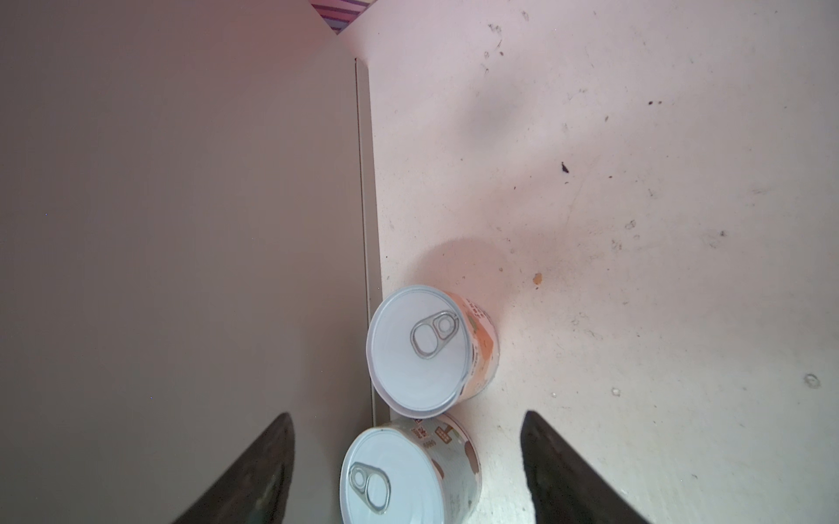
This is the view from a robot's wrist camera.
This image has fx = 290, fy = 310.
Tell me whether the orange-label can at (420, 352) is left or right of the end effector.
Right.
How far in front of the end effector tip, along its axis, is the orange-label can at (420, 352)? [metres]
0.077 m.
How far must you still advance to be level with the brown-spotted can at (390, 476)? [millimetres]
42 mm.
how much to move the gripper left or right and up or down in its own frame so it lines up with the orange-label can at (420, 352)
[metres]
0.013 m to the right and 0.042 m down.
